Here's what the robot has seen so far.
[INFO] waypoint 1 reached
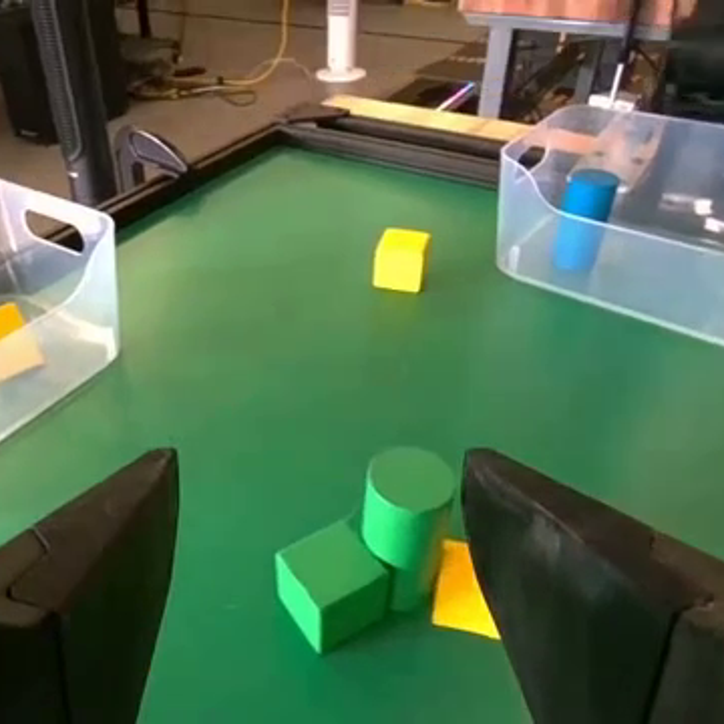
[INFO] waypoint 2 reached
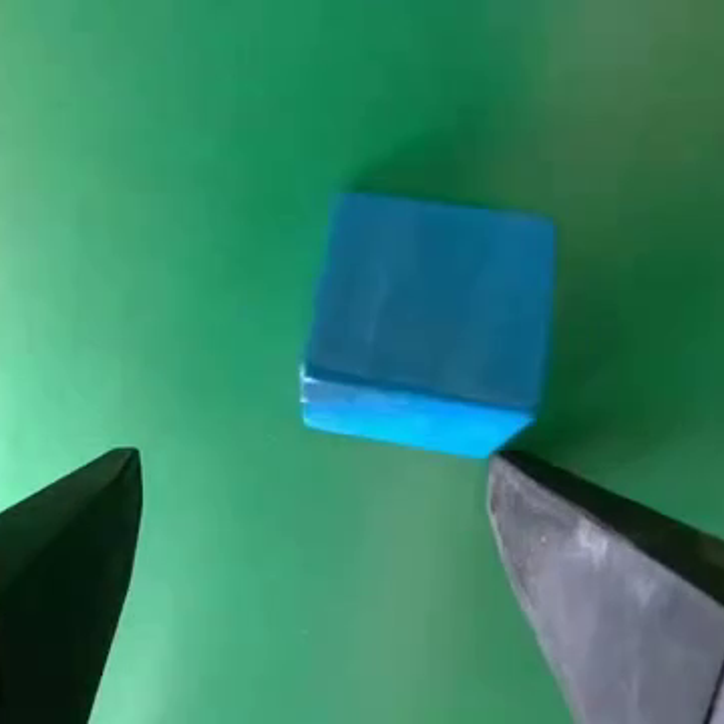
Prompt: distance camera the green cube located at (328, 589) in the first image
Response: 23 cm

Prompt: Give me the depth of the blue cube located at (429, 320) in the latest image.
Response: 7 cm

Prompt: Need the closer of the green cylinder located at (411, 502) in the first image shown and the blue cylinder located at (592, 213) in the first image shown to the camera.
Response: the green cylinder

